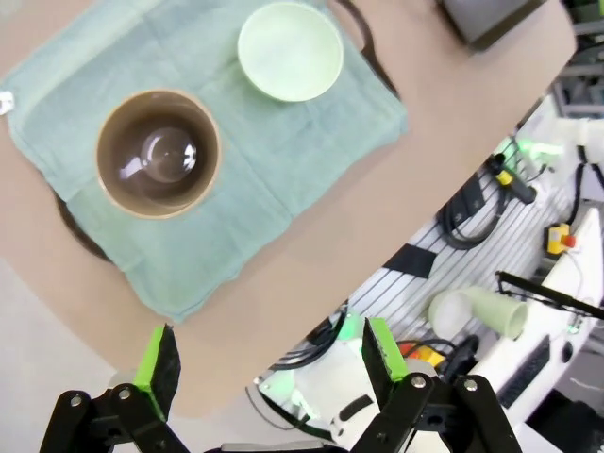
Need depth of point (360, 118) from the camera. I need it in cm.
Close to 40.5 centimetres.
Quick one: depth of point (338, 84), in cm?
Point (338, 84) sits about 39.5 centimetres away.
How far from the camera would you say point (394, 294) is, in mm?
Depth: 680 millimetres.
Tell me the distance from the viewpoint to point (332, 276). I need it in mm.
Close to 461 millimetres.
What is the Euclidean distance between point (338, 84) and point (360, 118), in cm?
That's roughly 5.1 centimetres.
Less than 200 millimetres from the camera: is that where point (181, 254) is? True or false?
false
